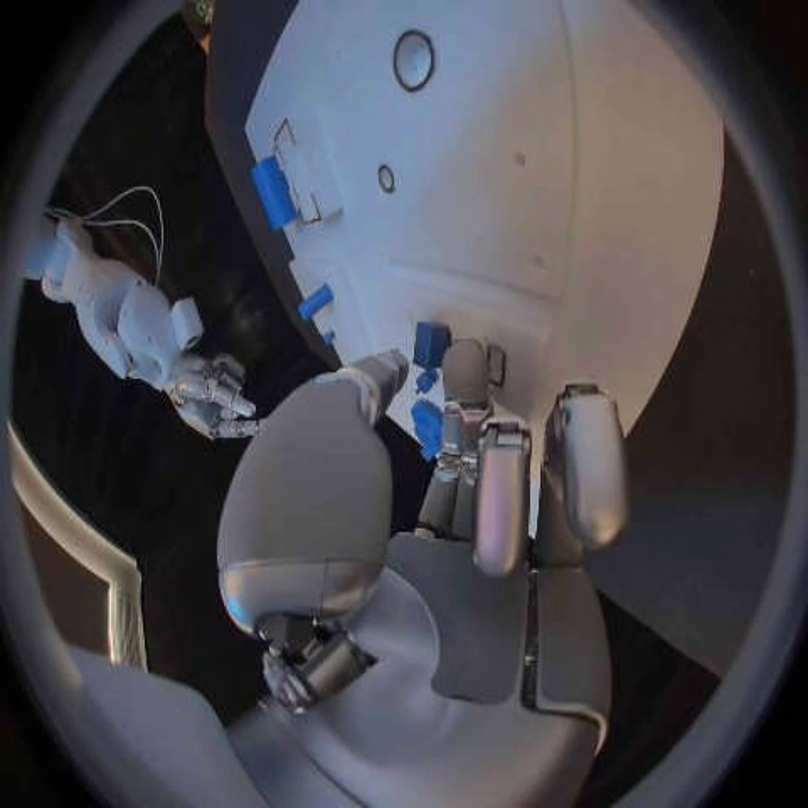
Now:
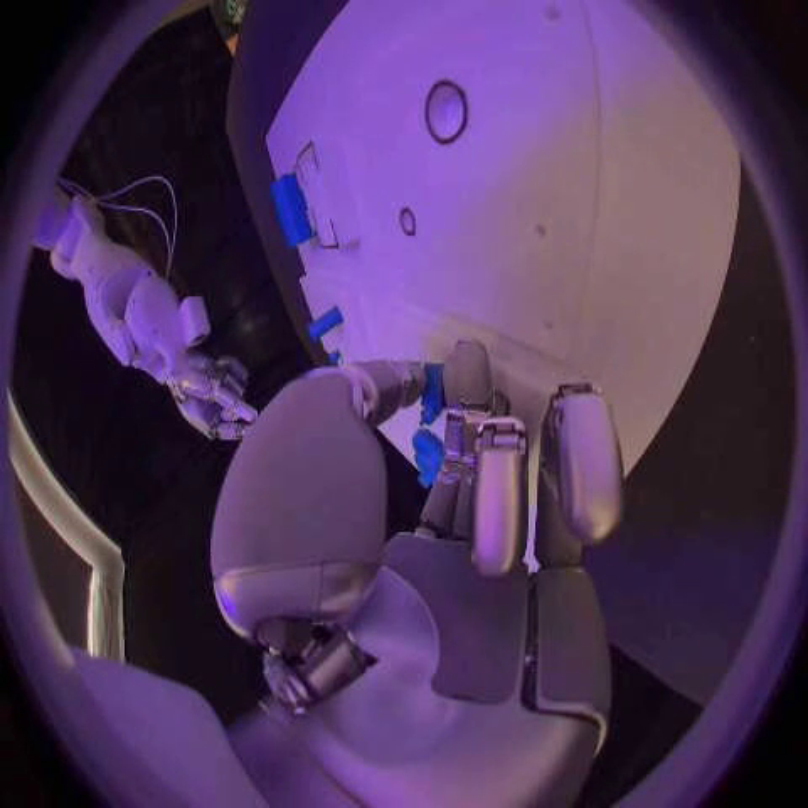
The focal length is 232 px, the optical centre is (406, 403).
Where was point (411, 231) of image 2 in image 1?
[390, 188]
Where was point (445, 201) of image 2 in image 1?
[421, 151]
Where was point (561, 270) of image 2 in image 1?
[545, 201]
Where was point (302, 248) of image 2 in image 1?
[287, 230]
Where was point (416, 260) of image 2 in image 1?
[398, 217]
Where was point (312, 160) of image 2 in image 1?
[289, 138]
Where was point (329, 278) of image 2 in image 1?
[315, 255]
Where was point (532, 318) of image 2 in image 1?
[520, 258]
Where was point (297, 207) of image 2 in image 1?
[278, 188]
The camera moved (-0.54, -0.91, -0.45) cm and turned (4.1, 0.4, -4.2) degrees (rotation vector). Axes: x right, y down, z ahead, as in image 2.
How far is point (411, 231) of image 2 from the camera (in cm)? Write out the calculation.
Match in image 1: (390, 188)
Lens distortion: too large to triangulate
Depth ≈ 11.8 cm
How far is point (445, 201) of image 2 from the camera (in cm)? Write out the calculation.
Match in image 1: (421, 151)
Lens distortion: too large to triangulate
Depth ≈ 9.2 cm
